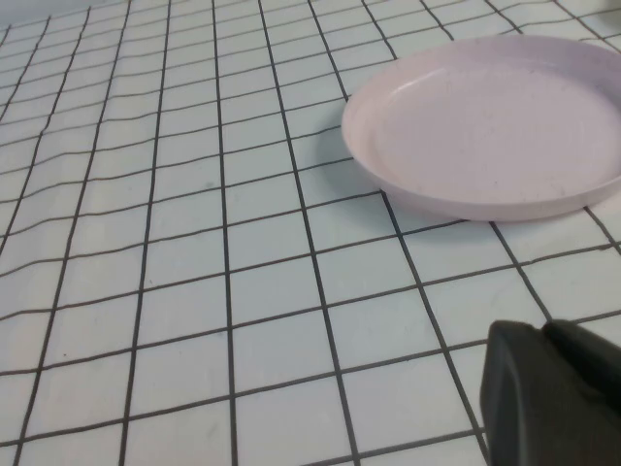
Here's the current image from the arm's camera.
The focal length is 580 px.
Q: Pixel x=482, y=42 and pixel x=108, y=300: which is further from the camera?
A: Farther: pixel x=482, y=42
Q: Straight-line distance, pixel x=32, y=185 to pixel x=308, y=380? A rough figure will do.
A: approx 10 inches
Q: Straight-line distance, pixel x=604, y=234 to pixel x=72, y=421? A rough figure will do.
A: Close to 10 inches.
